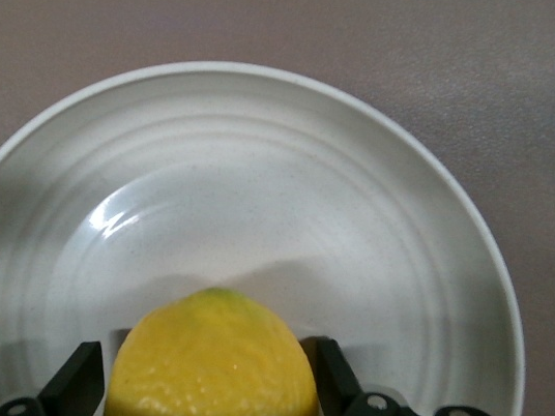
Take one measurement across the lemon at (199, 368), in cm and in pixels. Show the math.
Real size ≈ 5.2 cm
Opposite edges: (113, 368), (310, 368)
Size in the image = 310 − 113 = 197 px
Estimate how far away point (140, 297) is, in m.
0.150
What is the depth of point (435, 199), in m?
0.123
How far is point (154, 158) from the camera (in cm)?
14.1
